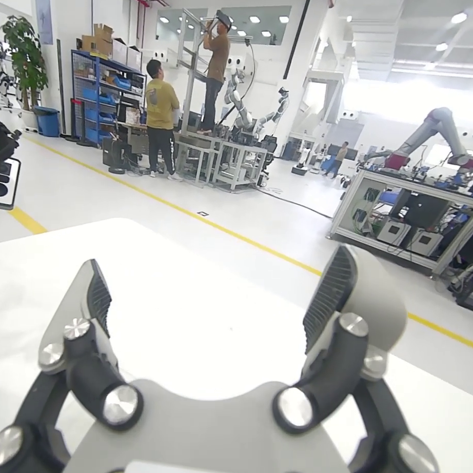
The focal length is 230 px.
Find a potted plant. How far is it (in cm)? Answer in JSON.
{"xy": [29, 66], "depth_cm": 407.9}
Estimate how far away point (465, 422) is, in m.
0.38
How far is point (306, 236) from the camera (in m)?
3.03
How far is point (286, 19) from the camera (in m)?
5.18
